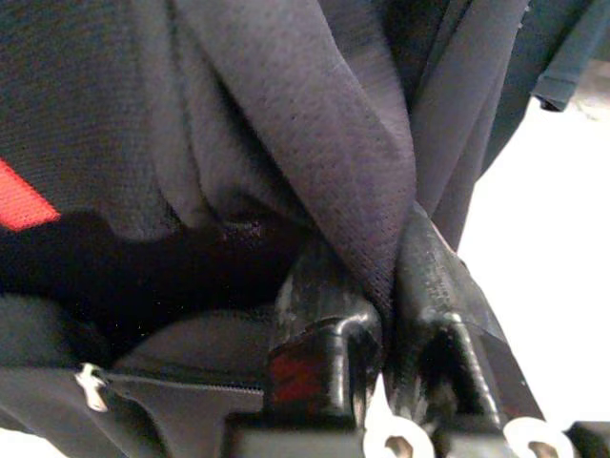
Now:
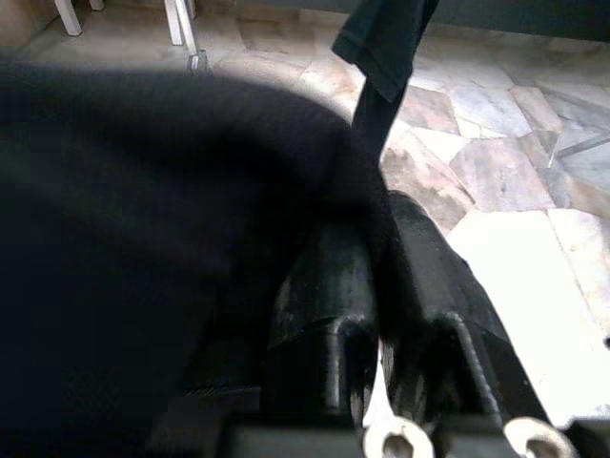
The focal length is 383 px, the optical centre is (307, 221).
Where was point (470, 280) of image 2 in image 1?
on the gripper
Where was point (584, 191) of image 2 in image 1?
out of view
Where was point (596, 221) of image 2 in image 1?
out of view
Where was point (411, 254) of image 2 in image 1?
on the gripper
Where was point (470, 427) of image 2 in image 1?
on the gripper
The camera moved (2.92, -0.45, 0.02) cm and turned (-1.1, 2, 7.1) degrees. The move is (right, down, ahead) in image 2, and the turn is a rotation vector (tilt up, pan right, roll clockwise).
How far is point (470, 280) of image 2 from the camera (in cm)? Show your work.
Same point in image 1: it moves with the camera, so can't triangulate
Depth by eye ~ 6.1 cm
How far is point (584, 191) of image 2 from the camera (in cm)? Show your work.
Same point in image 1: out of view, so can't triangulate
Depth by eye ~ 113.0 cm
